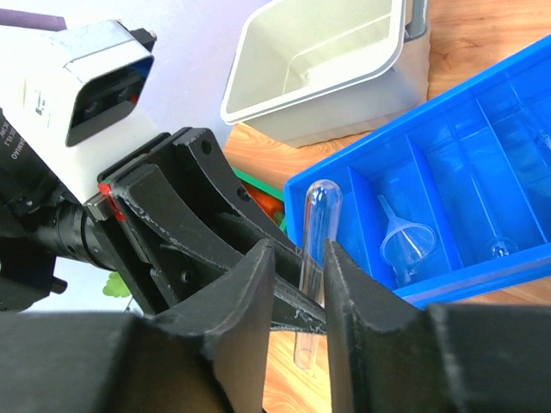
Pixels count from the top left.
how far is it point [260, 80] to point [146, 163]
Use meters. 0.484 meters or so.
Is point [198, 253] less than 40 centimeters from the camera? Yes.
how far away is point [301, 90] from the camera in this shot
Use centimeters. I'd estimate 45.3 centimeters.
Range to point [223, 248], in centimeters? About 18.3 centimeters from the camera.
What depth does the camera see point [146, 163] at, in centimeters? It's roughly 17.7 centimeters from the lens.
